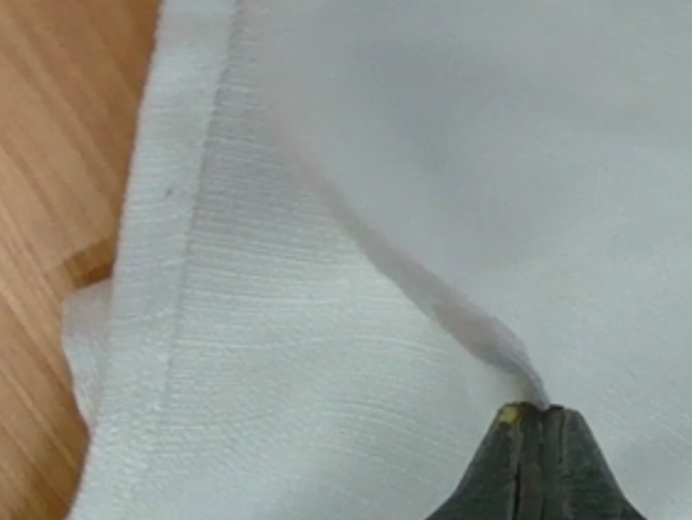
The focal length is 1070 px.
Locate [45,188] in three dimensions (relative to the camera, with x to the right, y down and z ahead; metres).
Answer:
(-0.042, -0.010, 0.163)

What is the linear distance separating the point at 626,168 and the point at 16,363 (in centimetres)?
10.1

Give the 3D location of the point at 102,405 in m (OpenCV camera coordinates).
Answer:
(-0.037, 0.023, 0.173)

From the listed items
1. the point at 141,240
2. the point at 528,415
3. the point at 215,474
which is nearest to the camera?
the point at 528,415

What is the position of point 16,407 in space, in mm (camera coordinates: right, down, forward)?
(-51, 24, 180)

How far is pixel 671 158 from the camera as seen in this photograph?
0.17 meters

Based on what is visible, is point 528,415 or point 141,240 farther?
point 141,240

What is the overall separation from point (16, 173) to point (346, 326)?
0.06 meters

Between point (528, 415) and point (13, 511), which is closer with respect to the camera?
point (528, 415)

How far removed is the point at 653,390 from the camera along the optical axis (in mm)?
194

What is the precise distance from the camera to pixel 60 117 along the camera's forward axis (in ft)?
0.52

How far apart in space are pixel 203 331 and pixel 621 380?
76mm

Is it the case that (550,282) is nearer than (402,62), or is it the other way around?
(402,62)

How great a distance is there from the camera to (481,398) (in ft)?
0.65

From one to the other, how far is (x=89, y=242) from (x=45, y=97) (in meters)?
0.02

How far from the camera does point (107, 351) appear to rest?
0.17 m

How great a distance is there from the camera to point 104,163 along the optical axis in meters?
0.16

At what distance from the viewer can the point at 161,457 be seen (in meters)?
0.18

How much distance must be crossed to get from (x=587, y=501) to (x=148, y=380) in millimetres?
89

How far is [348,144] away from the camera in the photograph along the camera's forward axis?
6.48 inches

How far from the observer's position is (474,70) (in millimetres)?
160

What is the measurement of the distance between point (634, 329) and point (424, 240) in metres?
0.04

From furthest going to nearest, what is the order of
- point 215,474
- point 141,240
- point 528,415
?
point 215,474 → point 141,240 → point 528,415
